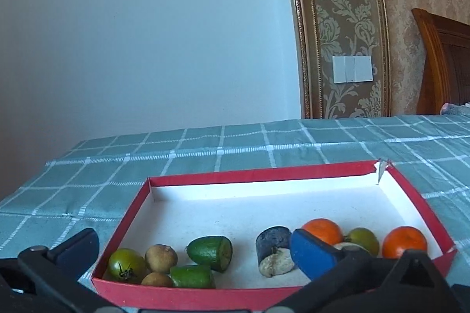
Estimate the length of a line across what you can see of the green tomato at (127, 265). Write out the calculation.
Real span ≈ 3.6 cm
Edge pixels: (108, 261), (148, 271)
Span in the image = sqrt((148 - 108)^2 + (271 - 261)^2) = 41 px
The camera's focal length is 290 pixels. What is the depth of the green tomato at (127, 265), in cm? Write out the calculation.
Distance from the camera = focal length * real span / span in the image = 290 * 3.6 / 41 = 25.5 cm
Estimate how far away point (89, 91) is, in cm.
84.3
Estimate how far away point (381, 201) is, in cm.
30.4
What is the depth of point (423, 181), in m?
0.330
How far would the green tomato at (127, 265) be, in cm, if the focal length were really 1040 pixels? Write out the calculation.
Distance from the camera = focal length * real span / span in the image = 1040 * 3.6 / 41 = 91.3 cm
